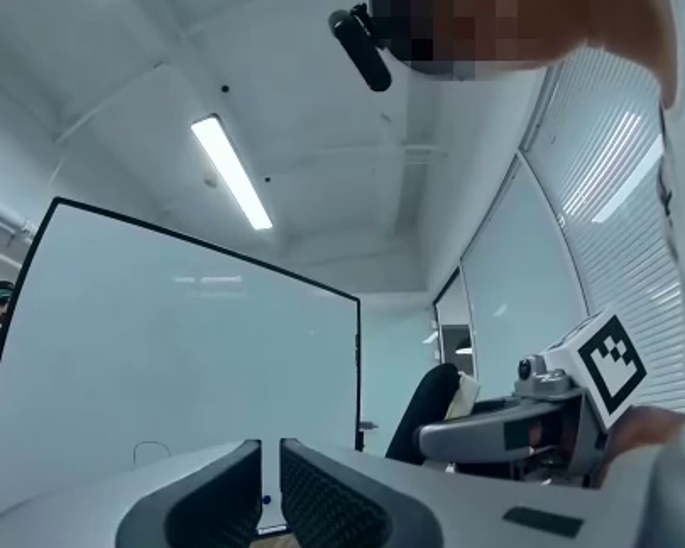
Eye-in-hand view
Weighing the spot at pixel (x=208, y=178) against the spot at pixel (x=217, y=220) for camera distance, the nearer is the spot at pixel (x=208, y=178).
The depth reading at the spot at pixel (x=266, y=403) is 68 cm.
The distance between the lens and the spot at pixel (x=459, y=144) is 203 cm.
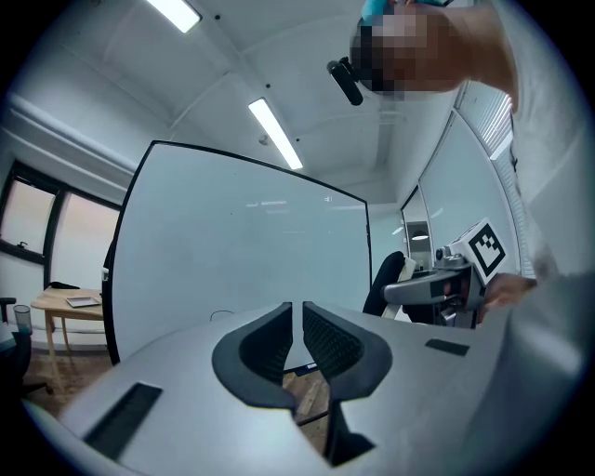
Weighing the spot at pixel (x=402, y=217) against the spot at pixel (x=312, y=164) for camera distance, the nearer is the spot at pixel (x=402, y=217).
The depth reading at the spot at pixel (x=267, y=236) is 52 cm.
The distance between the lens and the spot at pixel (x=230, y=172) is 49 cm.
